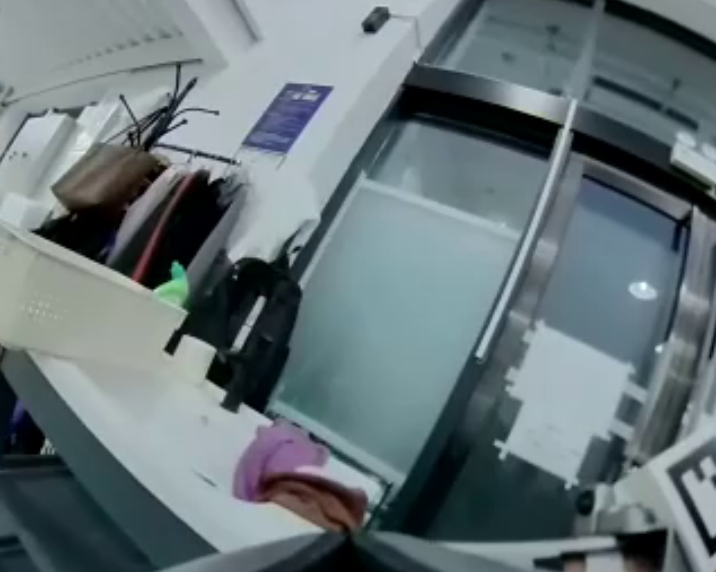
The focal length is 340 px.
Estimate how far from the lens point column 48, row 509 is. Answer in m. Number only.
0.44

Do you think point column 220, row 202 or point column 59, row 152 is closer to the camera?
point column 220, row 202

Is the separation between point column 452, row 457 and the camera under 2.2 metres? Answer yes or no.
yes

Camera-to-point column 389, row 383 range? Answer in m. Number only.
1.44

From the camera's point of view, is point column 441, row 392 or point column 136, row 286 farther away?
point column 441, row 392

Please compute the straight-line distance between point column 441, row 392 and point column 389, row 383. Answer in m. Number only.
0.23

